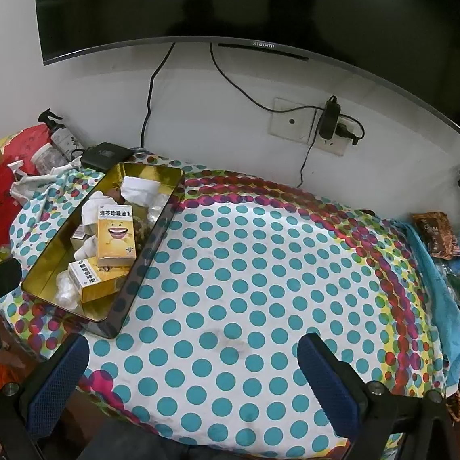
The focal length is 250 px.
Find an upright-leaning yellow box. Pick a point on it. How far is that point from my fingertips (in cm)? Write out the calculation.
Where the fingertips would meet: at (195, 331), depth ≈ 12.9 cm
Upright-leaning yellow box: at (116, 239), depth ≈ 31.7 cm
Forward = object depth - fingertip depth = 31.7 - 12.9 = 18.8 cm
Right of the fingertips ≈ -10.2 cm
Down from the fingertips ≈ -6.7 cm
Distance = √(forward² + right² + down²) = √(18.8² + (-10.2)² + (-6.7)²) = 22.4 cm
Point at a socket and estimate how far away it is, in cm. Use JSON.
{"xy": [293, 126], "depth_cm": 42.2}
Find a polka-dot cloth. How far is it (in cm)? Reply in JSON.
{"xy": [257, 265], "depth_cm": 39.4}
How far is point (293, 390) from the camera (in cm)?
27.0
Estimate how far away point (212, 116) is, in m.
0.473
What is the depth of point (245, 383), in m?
0.280
